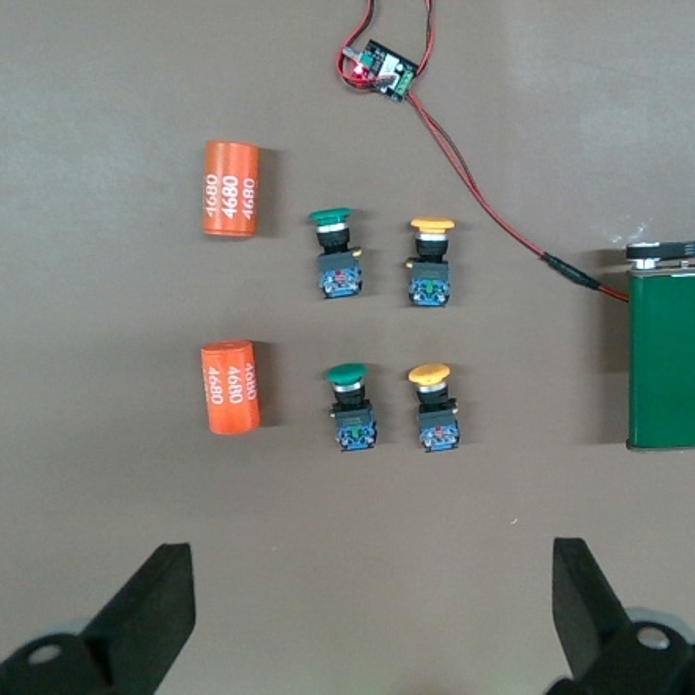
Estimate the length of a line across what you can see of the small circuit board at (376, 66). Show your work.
Real size: about 5.0 cm
Opposite edges: (358, 56), (409, 84)
Apparent size = sqrt((409 - 358)^2 + (84 - 56)^2) = 58 px
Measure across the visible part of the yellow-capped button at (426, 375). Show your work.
Real size: about 3.8 cm
Opposite edges: (408, 375), (448, 375)
Apparent size = 448 - 408 = 40 px
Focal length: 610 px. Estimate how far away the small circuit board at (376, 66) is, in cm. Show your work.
Distance = focal length * real size / apparent size = 610 * 5.0 / 58 = 52.6 cm
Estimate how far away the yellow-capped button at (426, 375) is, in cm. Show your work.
Distance = focal length * real size / apparent size = 610 * 3.8 / 40 = 58.0 cm
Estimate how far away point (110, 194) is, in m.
0.565
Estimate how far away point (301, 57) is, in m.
0.538
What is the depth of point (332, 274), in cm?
54.5
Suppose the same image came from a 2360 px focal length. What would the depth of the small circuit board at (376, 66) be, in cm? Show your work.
Distance = focal length * real size / apparent size = 2360 * 5.0 / 58 = 203.4 cm
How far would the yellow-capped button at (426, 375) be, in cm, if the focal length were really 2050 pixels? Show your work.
Distance = focal length * real size / apparent size = 2050 * 3.8 / 40 = 194.8 cm
